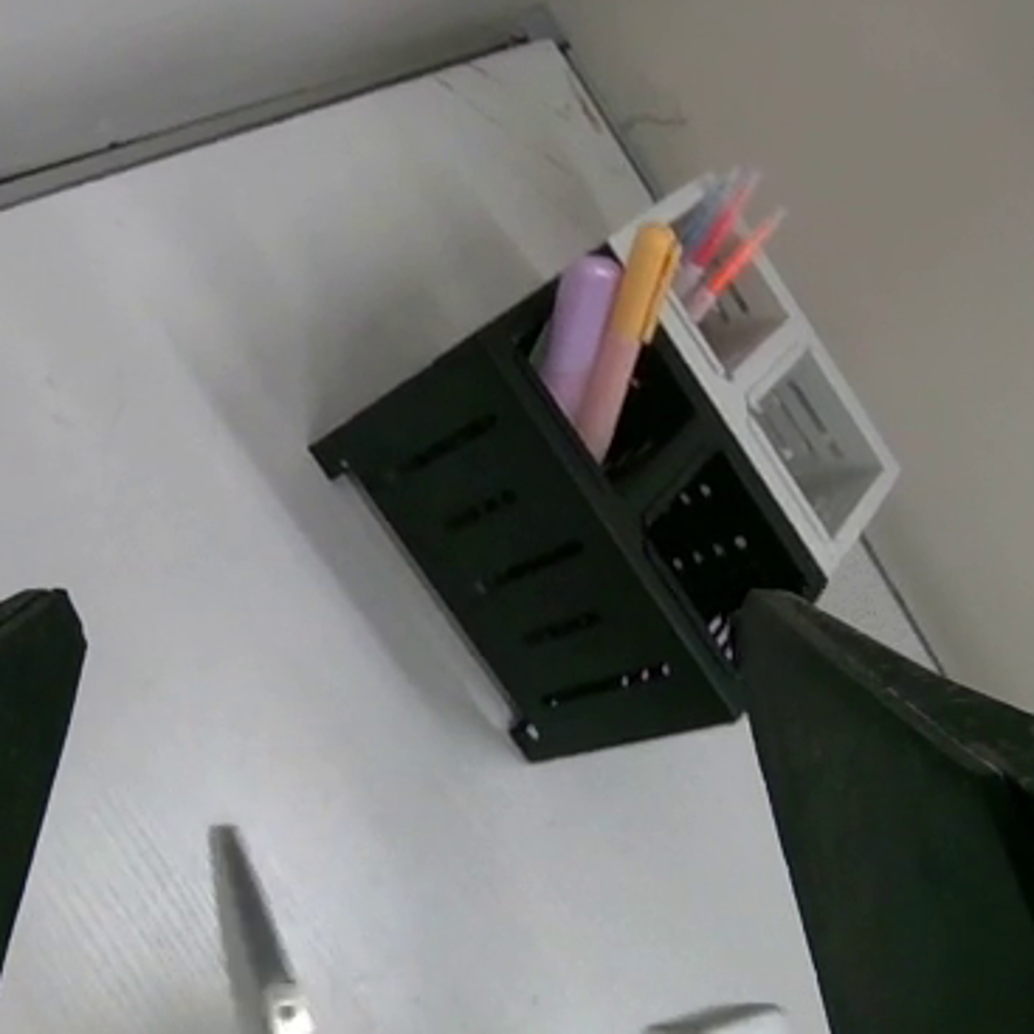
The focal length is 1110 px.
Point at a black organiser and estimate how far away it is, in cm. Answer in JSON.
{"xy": [595, 587], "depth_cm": 44.9}
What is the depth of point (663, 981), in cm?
54.0
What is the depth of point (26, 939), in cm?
38.1
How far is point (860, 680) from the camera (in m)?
0.11
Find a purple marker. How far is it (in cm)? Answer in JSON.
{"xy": [590, 280], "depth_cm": 42.8}
